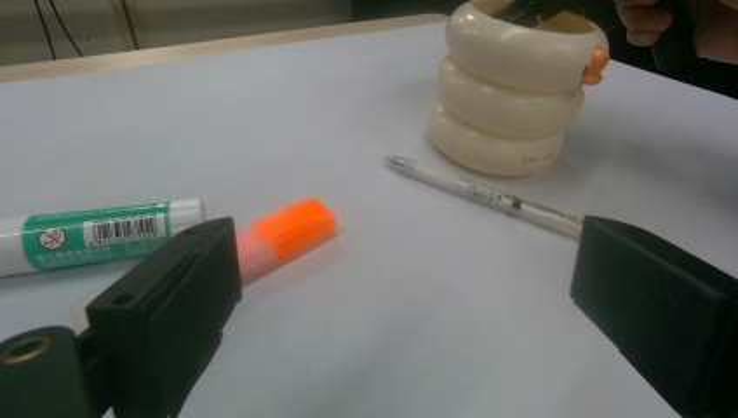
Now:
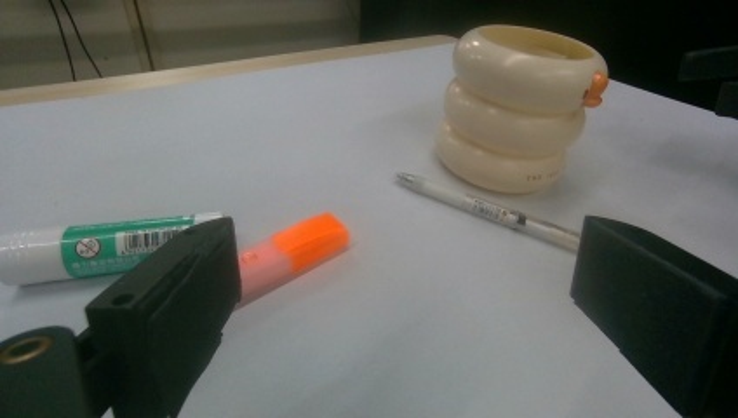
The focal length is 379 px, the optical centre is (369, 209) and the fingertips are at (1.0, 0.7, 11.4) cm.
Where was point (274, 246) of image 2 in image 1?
[256, 234]
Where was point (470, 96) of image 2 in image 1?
[464, 74]
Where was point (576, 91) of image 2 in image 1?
[576, 67]
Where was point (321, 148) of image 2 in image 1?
[307, 131]
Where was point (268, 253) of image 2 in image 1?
[250, 241]
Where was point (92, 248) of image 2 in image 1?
[58, 239]
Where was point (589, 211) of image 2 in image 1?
[587, 198]
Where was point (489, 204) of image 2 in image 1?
[484, 188]
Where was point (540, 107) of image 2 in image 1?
[537, 84]
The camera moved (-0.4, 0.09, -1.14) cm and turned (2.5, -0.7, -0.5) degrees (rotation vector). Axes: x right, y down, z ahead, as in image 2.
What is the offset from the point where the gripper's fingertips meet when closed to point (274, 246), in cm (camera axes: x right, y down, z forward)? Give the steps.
Same point in image 1: (256, 234)
Lens distortion: small
Corrected for the turn = (256, 234) rotated by (-2.5, 0.7, 0.5) degrees = (260, 250)
Shift in x = 260 − 274 = -14 px
Pixels from centre = 260 − 369 = -109 px
Depth = (focal length × move right − pixels from centre × move ahead) / shift = (379 × (-0.4) − (-109) × (-1.14)) / (-14) = (-151.6 − 124.26) / (-14) = -275.86 / (-14) = 19.7 cm
Right of the camera = (x − centre x) × depth / focal length = (274 − 369) × 19.7 / 379 = -4.9 cm
Down from the camera = (y − centre y) × depth / focal length = (246 − 209) × 19.7 / 379 = 1.9 cm
From the fingertips = (right, down, depth) − fingertips = (-4.9, 1.9, 19.7) − (1.0, 0.7, 11.4) = (-5.9, 1.2, 8.3) cm
Between the fingers? no
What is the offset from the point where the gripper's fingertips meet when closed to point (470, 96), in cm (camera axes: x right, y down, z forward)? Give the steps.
Same point in image 1: (464, 74)
Lens distortion: small
Corrected for the turn = (464, 74) rotated by (-2.5, 0.7, 0.5) degrees = (469, 93)
Shift in y = 93 − 96 = -3 px, too small to triangulate
Estimated depth ≈ 25.9 cm
Right of the camera = (x − centre x) × depth / focal length = (470 − 369) × 25.9 / 379 = 6.9 cm
Down from the camera = (y − centre y) × depth / focal length = (96 − 209) × 25.9 / 379 = -7.7 cm
From the fingertips = (right, down, depth) − fingertips = (6.9, -7.7, 25.9) − (1.0, 0.7, 11.4) = (5.9, -8.4, 14.5) cm
Between the fingers? no
